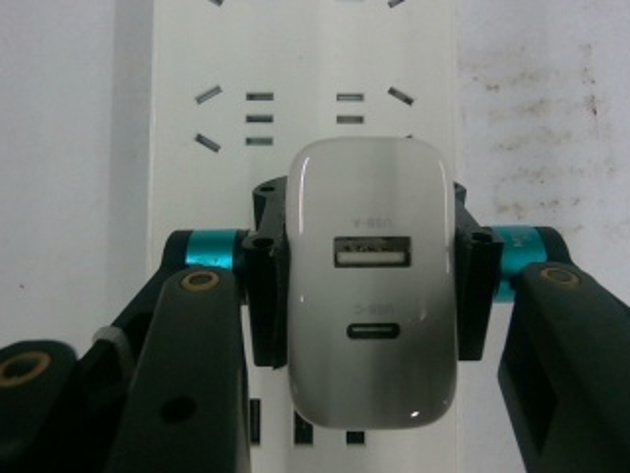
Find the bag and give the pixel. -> Bag not found.
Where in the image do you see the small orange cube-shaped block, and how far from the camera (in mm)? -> Not visible.
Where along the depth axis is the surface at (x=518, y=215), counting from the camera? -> Approximately 147 mm.
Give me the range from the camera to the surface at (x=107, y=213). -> Approximately 147 mm.
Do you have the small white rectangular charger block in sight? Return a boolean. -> True
